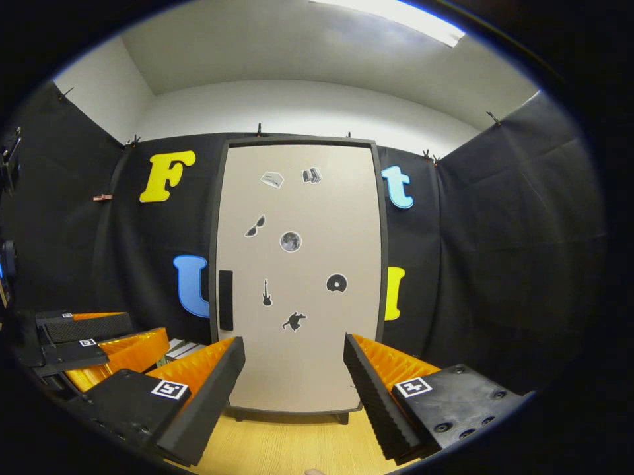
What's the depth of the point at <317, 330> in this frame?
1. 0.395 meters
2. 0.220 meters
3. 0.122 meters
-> 1. 0.395 meters
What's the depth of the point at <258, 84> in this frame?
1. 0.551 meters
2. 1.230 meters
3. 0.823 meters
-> 2. 1.230 meters
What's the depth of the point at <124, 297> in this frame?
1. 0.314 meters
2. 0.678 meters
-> 2. 0.678 meters
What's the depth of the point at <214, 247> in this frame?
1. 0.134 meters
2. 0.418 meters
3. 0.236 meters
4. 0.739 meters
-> 2. 0.418 meters
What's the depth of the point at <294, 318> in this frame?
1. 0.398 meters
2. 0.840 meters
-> 1. 0.398 meters
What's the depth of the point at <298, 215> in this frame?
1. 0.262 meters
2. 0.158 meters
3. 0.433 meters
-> 3. 0.433 meters
